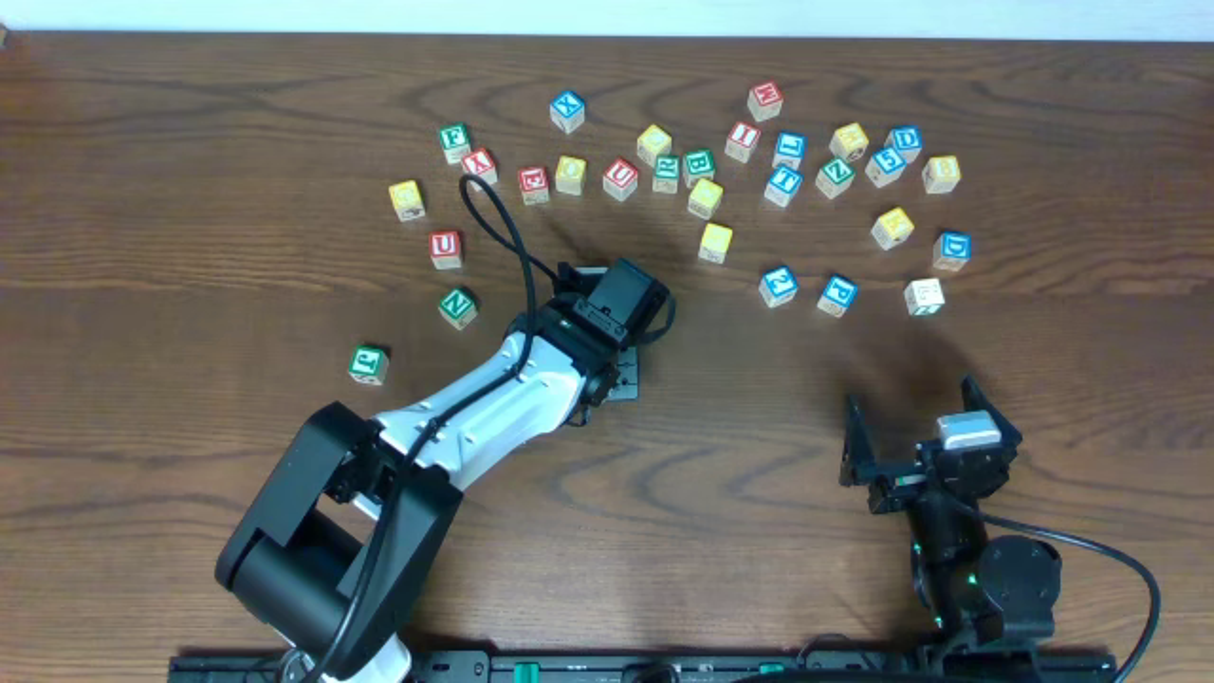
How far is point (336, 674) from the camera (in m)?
0.45
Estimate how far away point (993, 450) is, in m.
0.72
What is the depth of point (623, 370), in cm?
81.8
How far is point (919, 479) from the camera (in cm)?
69.2
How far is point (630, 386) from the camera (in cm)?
81.7
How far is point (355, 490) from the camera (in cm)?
49.4
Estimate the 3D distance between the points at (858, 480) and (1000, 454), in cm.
11.9
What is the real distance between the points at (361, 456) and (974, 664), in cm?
47.4
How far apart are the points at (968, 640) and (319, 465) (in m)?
0.47
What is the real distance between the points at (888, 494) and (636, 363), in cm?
25.5
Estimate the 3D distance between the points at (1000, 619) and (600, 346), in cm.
33.5
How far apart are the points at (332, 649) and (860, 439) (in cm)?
45.1
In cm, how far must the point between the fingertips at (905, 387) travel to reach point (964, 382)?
4.9
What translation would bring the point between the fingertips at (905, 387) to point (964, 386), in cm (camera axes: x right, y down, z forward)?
4.8, -0.2, -1.0
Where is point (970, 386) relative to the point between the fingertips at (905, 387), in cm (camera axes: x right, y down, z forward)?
4.9, -0.3, -1.8
